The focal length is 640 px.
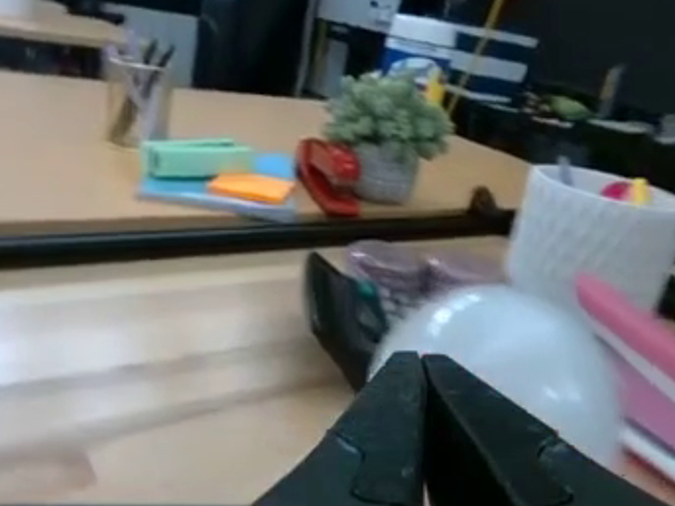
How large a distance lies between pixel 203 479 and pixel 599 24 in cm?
314.0

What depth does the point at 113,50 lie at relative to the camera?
77.5cm

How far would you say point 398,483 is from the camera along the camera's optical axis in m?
0.06

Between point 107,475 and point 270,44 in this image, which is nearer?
point 107,475

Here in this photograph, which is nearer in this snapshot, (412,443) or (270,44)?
(412,443)

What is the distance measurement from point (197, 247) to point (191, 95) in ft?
2.40

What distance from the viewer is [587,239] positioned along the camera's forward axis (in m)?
0.44

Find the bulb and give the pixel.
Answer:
[516, 363]

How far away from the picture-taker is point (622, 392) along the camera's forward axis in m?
0.37

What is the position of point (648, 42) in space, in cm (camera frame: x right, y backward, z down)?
(141.0, -288.0, -95.3)

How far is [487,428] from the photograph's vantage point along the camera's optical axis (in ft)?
0.24

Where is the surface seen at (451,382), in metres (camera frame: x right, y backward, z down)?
(0.016, -0.089, 0.018)

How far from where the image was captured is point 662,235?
1.438 ft

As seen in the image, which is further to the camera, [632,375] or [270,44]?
[270,44]

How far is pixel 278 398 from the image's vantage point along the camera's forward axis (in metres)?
0.36

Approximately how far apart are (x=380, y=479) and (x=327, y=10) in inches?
200.14

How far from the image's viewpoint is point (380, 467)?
0.211 feet

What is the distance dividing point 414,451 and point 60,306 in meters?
0.39
